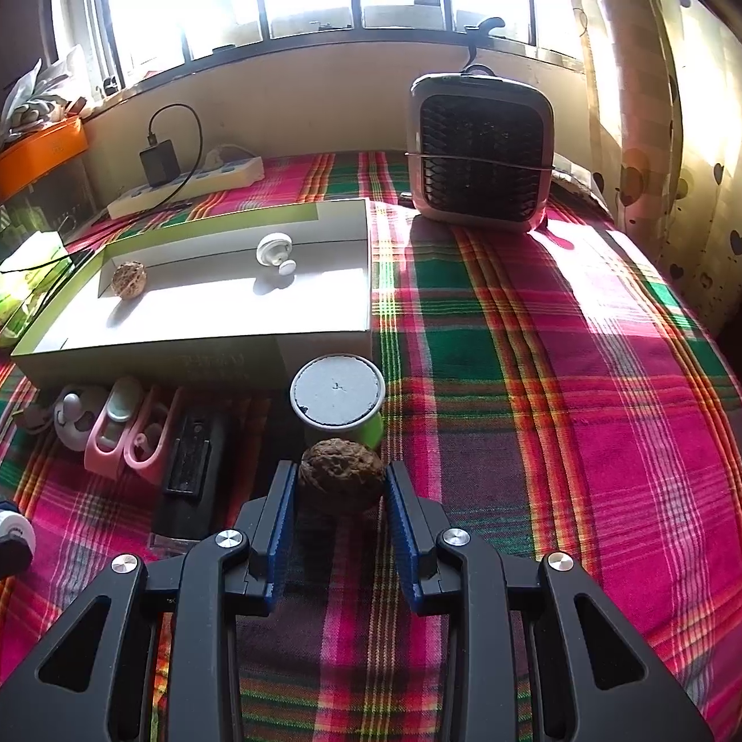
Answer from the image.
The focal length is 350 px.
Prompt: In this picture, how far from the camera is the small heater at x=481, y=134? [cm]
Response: It's 19.3 centimeters away.

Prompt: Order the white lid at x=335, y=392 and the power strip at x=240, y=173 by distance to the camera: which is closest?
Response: The white lid.

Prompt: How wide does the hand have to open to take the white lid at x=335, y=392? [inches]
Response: Looks like 1.3 inches.

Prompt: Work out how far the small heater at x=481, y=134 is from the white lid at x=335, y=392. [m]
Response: roughly 0.223 meters

